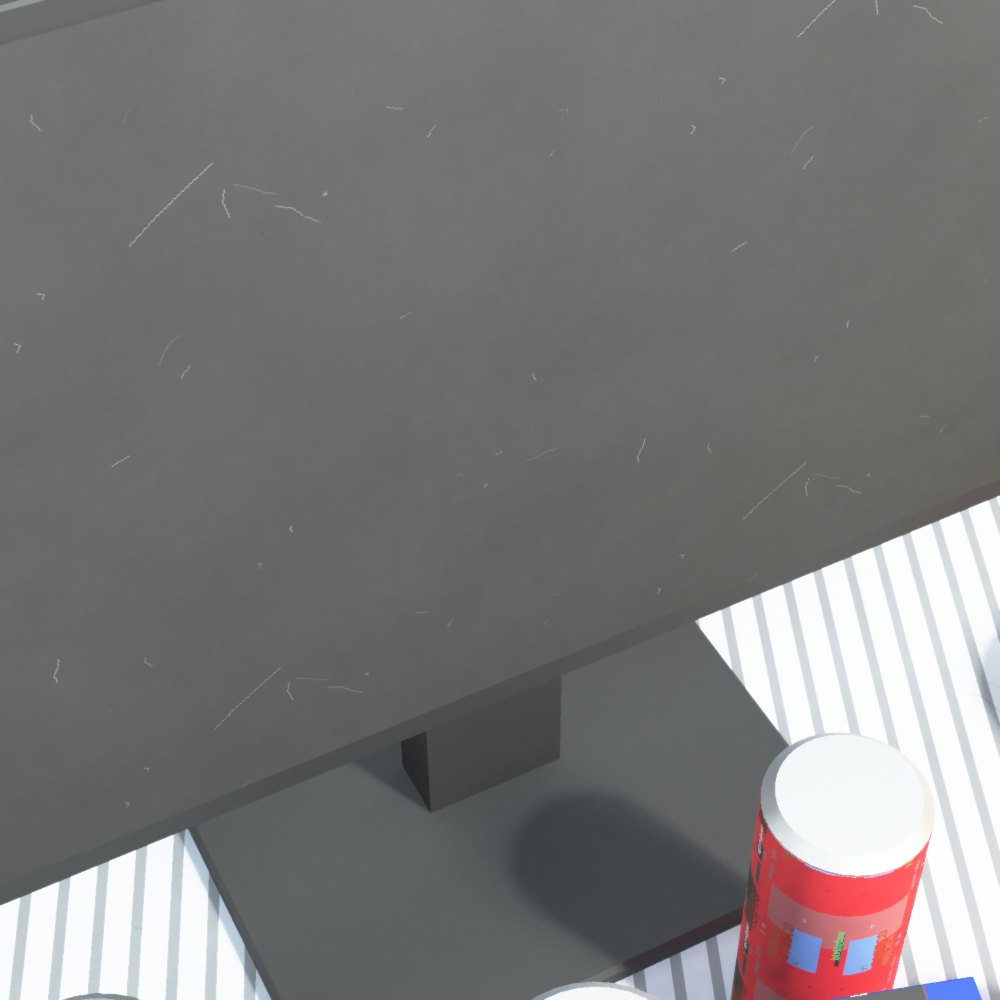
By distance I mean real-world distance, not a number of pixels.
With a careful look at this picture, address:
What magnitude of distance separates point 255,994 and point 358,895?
5.1 centimetres

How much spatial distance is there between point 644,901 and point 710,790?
5.6 centimetres

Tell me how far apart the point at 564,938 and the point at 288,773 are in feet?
0.395

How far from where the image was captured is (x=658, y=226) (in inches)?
23.60

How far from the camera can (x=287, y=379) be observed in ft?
1.869

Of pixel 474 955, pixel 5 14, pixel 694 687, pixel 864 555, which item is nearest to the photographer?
pixel 5 14

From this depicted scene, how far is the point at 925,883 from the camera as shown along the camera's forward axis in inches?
29.79

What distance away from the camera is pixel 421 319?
22.79 inches

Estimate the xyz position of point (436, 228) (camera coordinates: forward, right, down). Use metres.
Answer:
(0.558, -0.017, -0.074)

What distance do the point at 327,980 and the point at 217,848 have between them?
0.071 m

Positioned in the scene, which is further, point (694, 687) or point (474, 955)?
point (694, 687)

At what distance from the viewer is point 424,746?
741 millimetres

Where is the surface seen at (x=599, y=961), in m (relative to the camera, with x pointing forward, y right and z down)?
(0.724, 0.035, 0.163)

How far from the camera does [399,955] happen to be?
2.382ft

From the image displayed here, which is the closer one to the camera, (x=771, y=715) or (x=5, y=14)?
(x=5, y=14)

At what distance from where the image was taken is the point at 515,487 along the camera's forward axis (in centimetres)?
64.8

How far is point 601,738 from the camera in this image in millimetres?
791

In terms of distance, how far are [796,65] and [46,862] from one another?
1.127 ft

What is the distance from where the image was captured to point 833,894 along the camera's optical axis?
24.22 inches

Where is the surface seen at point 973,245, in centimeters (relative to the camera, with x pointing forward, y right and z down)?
(67.7, 15.7, -8.4)

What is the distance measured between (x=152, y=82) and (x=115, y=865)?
1.218 feet

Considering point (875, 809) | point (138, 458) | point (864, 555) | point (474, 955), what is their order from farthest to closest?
point (864, 555)
point (474, 955)
point (875, 809)
point (138, 458)

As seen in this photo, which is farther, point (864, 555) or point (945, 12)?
point (864, 555)
